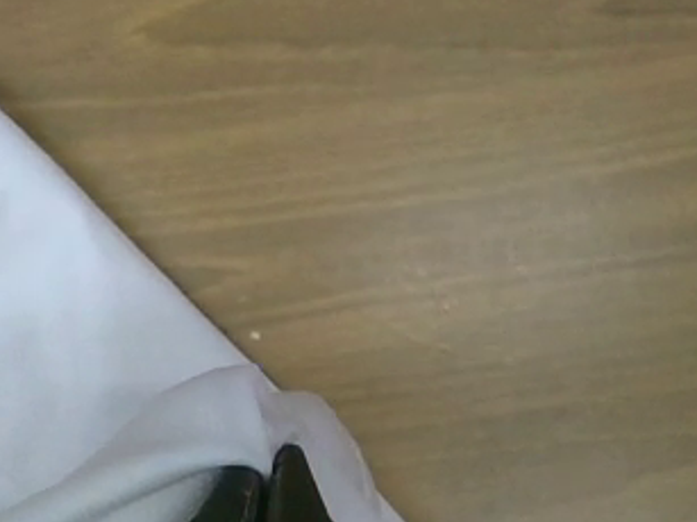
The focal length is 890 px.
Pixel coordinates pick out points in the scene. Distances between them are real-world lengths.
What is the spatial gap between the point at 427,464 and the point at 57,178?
0.439 ft

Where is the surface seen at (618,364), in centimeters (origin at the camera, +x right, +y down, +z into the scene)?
(8.0, 3.1, 26.7)

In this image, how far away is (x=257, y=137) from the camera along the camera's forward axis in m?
0.263

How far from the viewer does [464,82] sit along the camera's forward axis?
10.57 inches

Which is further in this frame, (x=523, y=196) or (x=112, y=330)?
(x=523, y=196)

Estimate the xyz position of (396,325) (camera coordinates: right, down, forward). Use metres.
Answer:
(0.014, 0.019, 0.263)

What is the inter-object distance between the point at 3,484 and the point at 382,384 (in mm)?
113

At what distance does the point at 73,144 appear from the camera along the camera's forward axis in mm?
259

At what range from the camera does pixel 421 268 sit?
264 mm

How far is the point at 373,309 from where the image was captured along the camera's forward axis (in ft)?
0.861

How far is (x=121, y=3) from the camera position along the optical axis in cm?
26.3

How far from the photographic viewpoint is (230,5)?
26.5 centimetres

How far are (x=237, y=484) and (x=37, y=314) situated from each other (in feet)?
0.473

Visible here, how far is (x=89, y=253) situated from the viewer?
246 millimetres

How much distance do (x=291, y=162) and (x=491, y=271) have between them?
6.7 cm

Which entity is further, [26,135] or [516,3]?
[516,3]

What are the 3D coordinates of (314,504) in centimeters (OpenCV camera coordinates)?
(-0.4, 3.2, 11.4)

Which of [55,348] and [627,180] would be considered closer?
[55,348]

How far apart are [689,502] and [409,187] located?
0.126m

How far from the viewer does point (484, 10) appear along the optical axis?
0.270 metres

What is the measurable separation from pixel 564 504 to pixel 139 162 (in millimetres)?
161
